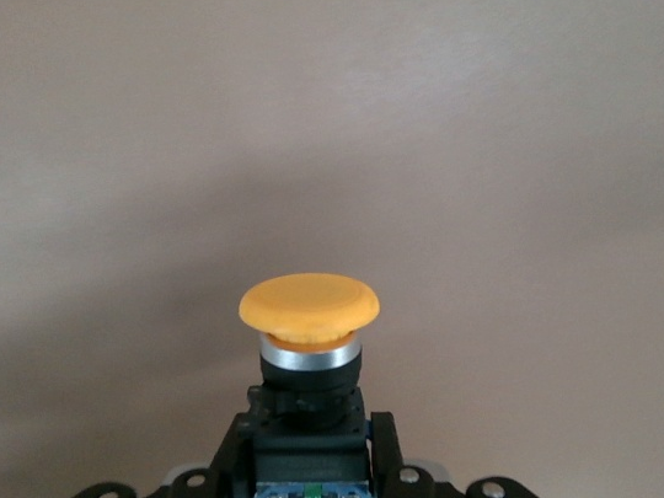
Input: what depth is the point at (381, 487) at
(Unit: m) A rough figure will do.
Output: 0.12m.
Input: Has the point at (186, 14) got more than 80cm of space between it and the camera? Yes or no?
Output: No.
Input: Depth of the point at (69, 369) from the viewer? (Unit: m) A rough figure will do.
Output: 0.41m.
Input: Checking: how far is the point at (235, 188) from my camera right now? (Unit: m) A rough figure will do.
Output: 0.37m.
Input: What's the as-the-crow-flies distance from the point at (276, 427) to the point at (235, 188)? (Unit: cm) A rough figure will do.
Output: 26cm.
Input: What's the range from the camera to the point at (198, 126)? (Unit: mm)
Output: 360mm.
